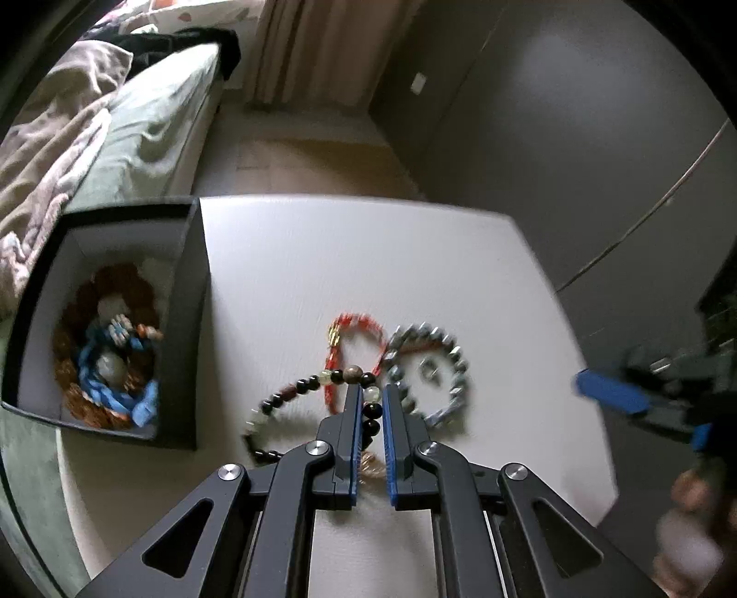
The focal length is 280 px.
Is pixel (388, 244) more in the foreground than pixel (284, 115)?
Yes.
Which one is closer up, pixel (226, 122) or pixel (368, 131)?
Pixel (226, 122).
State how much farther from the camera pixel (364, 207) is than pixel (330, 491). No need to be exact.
17 centimetres.
